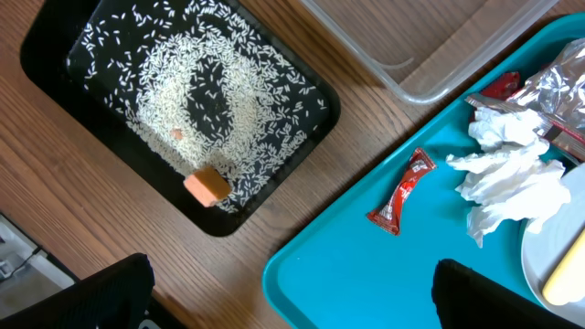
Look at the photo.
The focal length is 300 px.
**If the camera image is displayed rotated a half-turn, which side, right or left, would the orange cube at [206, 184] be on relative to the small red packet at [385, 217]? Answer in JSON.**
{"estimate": "right"}

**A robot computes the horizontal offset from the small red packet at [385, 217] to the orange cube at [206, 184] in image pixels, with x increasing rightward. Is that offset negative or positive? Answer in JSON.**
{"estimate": "negative"}

